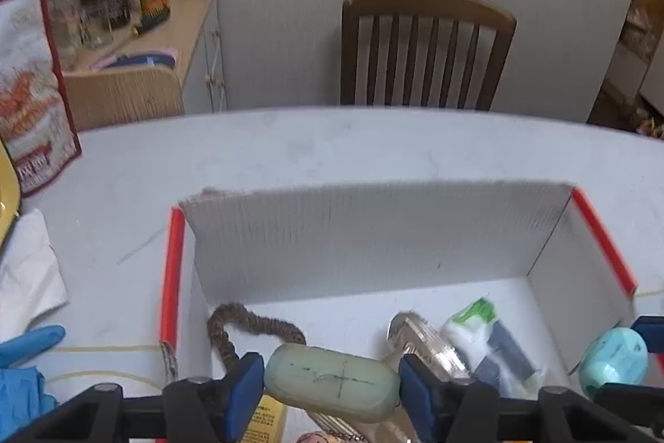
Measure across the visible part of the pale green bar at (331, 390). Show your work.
Physical size ≈ 2.4 cm
Edges: (326, 415), (340, 352)
Size in the image = √((340 − 326)² + (415 − 352)²) = 65 px
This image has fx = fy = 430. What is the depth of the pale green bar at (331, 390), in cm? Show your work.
Depth = focal length × physical size / size in the image = 430 × 2.4 / 65 = 15.9 cm
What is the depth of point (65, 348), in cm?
28.5
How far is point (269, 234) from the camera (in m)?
0.27
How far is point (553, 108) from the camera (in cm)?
127.1
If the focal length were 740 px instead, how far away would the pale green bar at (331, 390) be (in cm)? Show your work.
Depth = focal length × physical size / size in the image = 740 × 2.4 / 65 = 27.3 cm
